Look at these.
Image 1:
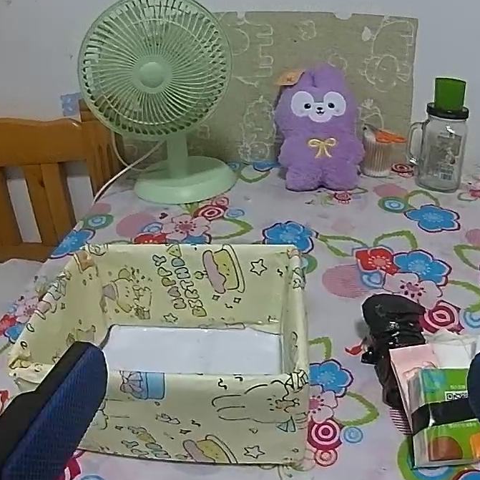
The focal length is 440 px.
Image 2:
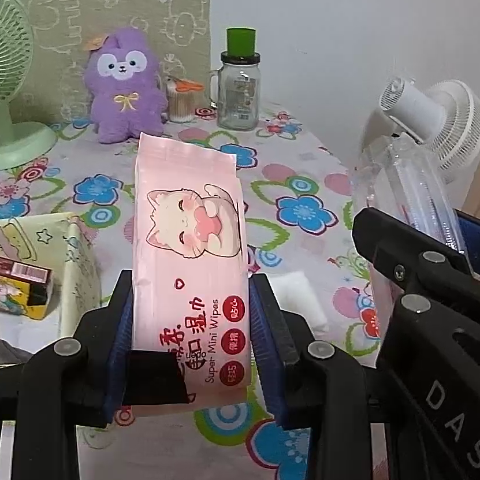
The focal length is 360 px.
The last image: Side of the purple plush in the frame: left.
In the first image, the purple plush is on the right.
